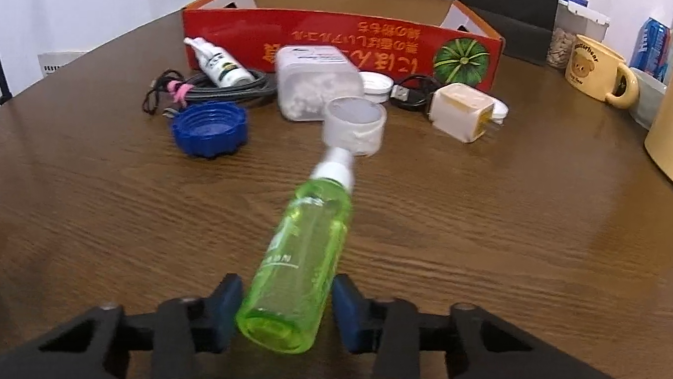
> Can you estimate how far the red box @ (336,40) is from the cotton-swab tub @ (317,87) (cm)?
9.0
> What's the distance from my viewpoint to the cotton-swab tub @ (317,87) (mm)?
278
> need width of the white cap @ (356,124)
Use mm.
43
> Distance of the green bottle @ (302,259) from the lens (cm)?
12.9
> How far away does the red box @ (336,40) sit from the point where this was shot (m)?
0.334
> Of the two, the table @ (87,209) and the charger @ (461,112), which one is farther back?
charger
